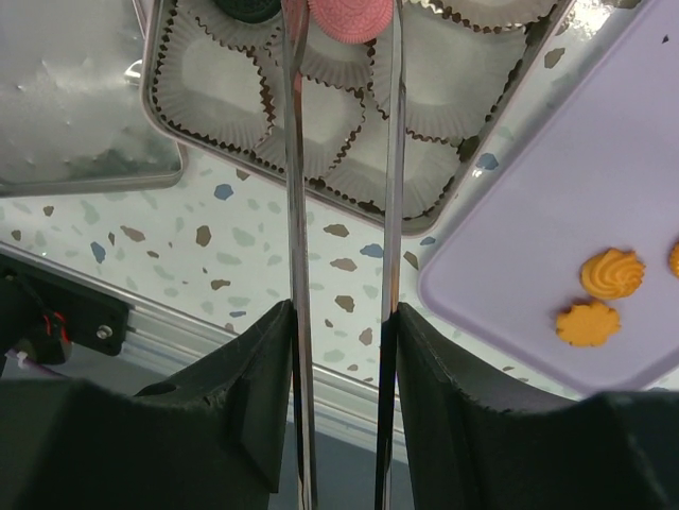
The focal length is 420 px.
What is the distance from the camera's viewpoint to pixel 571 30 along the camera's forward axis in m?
0.230

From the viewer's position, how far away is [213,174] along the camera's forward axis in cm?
30.4

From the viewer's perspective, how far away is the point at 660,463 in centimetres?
3.0

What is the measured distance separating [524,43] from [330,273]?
0.205 metres

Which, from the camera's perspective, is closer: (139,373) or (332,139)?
(332,139)

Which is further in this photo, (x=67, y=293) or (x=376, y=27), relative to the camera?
(x=67, y=293)

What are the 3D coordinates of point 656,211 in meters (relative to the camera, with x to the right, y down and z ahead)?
(0.206, -0.033, 0.276)

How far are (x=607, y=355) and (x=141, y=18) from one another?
1.381 ft

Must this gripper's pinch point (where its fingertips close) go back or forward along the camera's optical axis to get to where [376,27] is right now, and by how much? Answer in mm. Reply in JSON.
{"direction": "forward", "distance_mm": 42}

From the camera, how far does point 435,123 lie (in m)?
0.243

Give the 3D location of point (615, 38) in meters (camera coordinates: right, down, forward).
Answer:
(0.148, -0.123, 0.228)

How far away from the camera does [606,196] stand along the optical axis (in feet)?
0.900

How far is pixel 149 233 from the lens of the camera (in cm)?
34.0

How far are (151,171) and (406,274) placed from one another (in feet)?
0.683

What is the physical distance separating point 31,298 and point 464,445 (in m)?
0.432

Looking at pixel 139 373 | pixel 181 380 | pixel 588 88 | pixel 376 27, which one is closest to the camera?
pixel 181 380

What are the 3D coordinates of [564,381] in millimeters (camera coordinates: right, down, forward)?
(188, 104, 358)

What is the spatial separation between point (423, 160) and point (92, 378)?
415 millimetres

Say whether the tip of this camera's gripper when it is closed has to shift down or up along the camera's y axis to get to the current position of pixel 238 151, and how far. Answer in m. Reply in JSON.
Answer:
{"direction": "up", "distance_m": 0.085}

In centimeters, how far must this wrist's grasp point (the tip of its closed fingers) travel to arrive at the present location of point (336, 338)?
23.2

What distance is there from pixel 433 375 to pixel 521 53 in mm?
200

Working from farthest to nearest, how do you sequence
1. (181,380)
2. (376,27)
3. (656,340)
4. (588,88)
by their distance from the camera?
(656,340) → (588,88) → (376,27) → (181,380)

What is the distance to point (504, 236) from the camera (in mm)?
299

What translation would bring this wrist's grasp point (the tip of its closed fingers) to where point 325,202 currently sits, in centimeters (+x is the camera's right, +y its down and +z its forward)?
(-1.2, -5.3, 9.7)

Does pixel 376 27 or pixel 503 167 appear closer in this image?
pixel 376 27

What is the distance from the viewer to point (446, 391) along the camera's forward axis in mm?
73

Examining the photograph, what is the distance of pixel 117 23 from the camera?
0.255 metres
